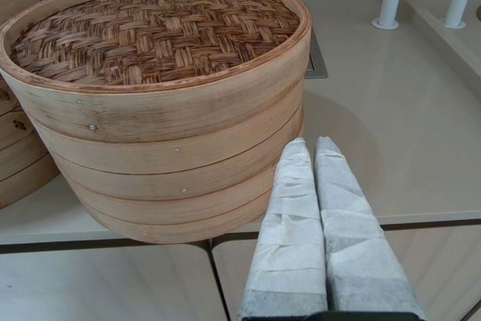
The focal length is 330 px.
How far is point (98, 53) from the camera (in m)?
0.26
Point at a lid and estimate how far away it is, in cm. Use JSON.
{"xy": [115, 41], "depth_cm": 27.4}
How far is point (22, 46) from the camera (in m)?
0.29
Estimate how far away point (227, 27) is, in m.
0.30
